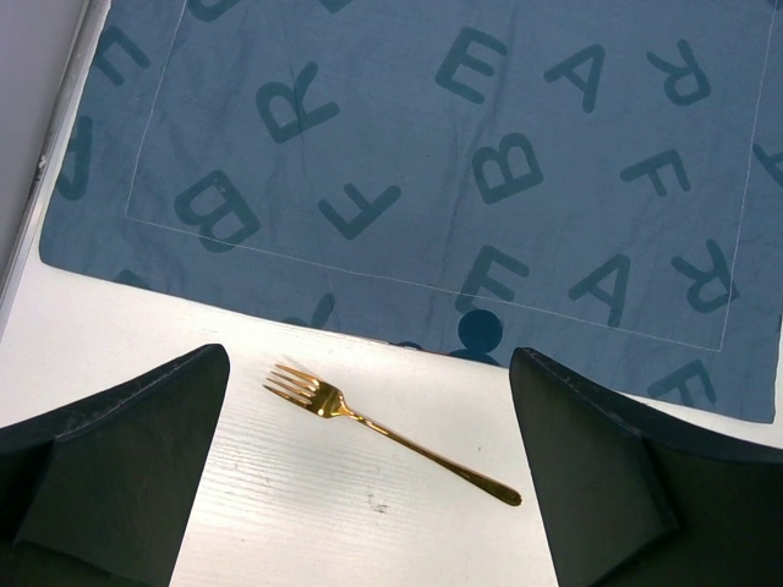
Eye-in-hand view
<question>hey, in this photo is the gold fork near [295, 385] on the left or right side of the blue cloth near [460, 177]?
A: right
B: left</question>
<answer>B</answer>
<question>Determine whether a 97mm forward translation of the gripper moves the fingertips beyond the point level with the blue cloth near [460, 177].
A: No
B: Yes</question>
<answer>A</answer>
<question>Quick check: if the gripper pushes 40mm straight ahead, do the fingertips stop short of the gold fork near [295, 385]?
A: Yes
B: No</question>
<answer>A</answer>
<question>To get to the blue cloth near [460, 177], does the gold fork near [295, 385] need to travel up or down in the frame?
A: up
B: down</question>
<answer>A</answer>
